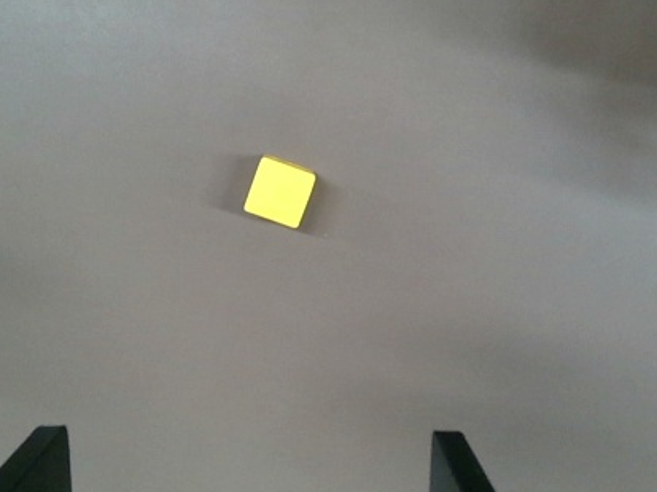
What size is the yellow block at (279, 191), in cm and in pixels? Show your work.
Actual size ≈ 4.9 cm
Endpoints: (270, 219), (289, 165)
Apparent size = √((289 - 270)² + (219 - 165)²) = 57 px
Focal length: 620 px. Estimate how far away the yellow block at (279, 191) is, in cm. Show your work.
Distance = focal length × actual size / apparent size = 620 × 4.9 / 57 = 53.3 cm
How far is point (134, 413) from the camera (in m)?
0.606
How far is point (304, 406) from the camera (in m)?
0.601
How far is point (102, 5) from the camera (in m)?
0.548
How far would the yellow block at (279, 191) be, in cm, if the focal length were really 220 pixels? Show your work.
Distance = focal length × actual size / apparent size = 220 × 4.9 / 57 = 18.9 cm
